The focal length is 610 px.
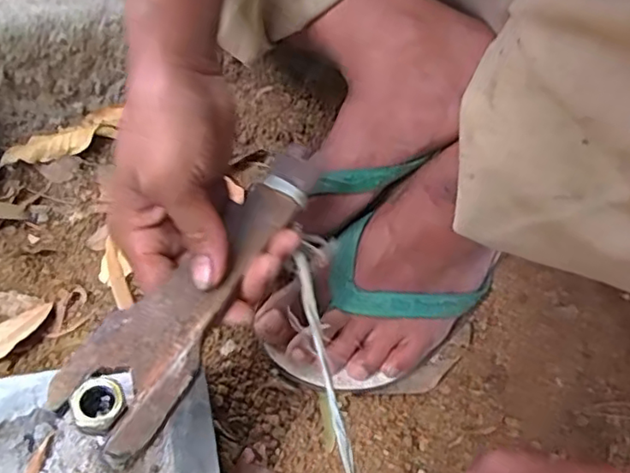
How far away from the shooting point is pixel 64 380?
0.905 feet

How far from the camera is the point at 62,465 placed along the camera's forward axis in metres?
0.32

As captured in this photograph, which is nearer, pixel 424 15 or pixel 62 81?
pixel 424 15

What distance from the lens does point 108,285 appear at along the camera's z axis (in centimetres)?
45.6

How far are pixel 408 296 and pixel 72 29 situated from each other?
13.45 inches

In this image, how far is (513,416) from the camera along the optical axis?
42.0 centimetres

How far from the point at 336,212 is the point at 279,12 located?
14.5cm

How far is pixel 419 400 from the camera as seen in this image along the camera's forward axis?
42.7 centimetres

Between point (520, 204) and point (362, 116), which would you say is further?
point (362, 116)

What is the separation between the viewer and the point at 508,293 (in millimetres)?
480

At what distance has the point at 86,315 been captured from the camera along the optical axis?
1.444 ft

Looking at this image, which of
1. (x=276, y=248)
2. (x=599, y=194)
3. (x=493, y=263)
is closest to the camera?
(x=599, y=194)

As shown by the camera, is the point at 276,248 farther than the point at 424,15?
No

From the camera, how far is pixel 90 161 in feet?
1.75

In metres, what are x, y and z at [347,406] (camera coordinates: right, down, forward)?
(0.022, 0.117, 0.421)

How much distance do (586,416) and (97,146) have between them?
0.45 m

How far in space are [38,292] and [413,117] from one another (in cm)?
30.6

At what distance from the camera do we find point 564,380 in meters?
0.43

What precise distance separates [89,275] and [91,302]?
0.091 feet

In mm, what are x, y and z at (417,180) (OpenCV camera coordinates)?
(72, -40, 436)

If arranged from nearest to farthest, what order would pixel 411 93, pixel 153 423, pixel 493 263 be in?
pixel 153 423, pixel 411 93, pixel 493 263

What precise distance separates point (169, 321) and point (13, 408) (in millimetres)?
112

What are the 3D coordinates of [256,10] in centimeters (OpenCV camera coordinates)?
(-4.2, -16.0, 42.9)
